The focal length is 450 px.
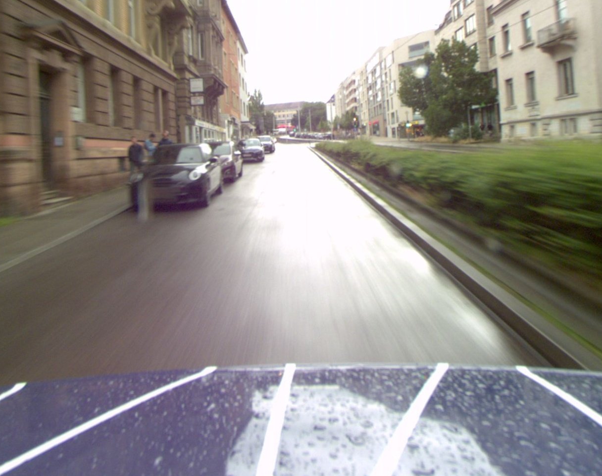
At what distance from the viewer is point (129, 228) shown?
871 cm

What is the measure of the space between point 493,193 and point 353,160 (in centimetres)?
1239

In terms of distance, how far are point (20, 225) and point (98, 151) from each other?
14.2 ft

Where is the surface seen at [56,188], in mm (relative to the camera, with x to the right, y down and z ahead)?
(-5979, -1230, 10872)

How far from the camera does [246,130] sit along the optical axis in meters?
53.0

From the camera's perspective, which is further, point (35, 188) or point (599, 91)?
point (599, 91)

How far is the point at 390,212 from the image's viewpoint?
27.1ft

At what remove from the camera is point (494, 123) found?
148 feet

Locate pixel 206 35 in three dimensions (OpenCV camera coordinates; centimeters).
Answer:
(-605, -1275, 2654)

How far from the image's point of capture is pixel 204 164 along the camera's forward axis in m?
10.7

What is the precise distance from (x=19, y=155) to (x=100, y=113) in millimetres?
4341

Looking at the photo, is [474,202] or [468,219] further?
[468,219]

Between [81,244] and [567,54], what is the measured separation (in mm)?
29668

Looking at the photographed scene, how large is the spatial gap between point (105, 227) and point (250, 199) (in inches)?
157

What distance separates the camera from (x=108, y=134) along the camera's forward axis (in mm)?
13260

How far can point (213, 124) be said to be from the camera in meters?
29.4

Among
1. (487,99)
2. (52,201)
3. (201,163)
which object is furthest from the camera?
(487,99)

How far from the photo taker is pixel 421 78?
166ft

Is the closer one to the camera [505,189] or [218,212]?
[505,189]

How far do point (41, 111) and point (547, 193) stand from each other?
1057 centimetres

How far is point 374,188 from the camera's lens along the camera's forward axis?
459 inches

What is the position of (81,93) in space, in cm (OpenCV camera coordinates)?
(-634, -412, 1228)

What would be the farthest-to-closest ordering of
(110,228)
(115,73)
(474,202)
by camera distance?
(115,73)
(110,228)
(474,202)
